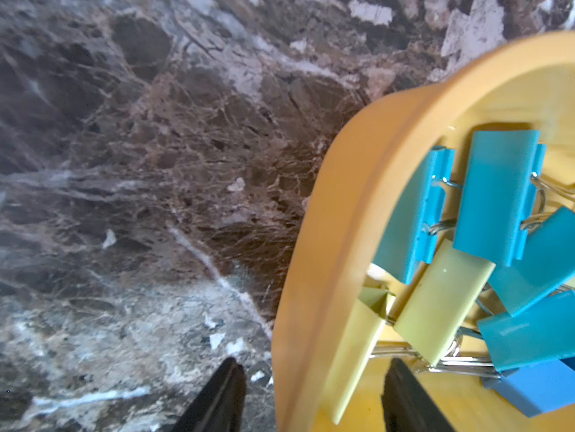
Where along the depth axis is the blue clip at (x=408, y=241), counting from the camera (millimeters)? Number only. 117
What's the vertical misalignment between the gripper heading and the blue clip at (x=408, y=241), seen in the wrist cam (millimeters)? up 24
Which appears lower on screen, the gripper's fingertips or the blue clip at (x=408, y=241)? the gripper's fingertips
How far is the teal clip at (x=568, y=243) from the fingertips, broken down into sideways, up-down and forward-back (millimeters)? right 111, up 17, forward 45
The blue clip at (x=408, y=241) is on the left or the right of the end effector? right
